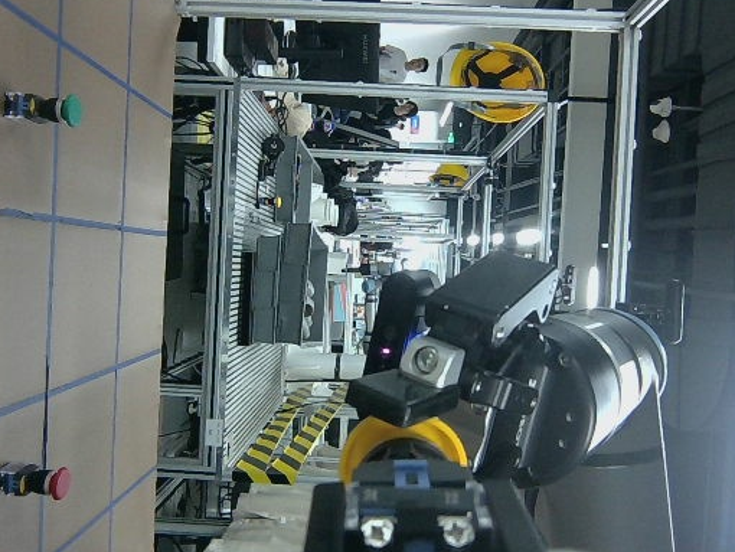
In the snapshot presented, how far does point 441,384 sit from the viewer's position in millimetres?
210

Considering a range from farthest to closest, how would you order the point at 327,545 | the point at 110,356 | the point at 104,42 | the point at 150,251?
1. the point at 150,251
2. the point at 110,356
3. the point at 104,42
4. the point at 327,545

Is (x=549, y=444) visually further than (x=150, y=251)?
No

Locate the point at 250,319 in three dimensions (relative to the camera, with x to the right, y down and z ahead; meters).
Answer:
(-0.335, 0.123, 1.896)

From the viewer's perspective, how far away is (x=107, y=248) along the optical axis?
3.507 feet

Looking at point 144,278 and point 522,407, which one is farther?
point 144,278

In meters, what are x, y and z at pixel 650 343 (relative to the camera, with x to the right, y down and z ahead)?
(0.175, 0.042, 0.413)

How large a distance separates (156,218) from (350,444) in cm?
117.2

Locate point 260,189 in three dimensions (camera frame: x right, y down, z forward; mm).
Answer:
(-316, -255, 1963)

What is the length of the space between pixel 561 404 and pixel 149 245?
1.10 m

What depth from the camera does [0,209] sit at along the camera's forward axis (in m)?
0.77

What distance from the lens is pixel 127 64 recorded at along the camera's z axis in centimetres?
109.6

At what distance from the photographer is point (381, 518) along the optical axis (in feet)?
0.41

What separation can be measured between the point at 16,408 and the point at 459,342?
777 mm

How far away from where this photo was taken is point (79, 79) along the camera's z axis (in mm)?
943

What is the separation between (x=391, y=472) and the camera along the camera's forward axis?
0.465 feet

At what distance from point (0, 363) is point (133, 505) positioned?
566mm

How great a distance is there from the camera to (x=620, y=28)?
1.28 m

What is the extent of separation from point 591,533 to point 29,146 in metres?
0.77

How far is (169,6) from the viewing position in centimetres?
126.3

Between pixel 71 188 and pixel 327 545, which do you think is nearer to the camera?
pixel 327 545

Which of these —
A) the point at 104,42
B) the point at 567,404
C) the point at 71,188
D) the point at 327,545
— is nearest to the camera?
the point at 327,545

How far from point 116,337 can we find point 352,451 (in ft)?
3.35
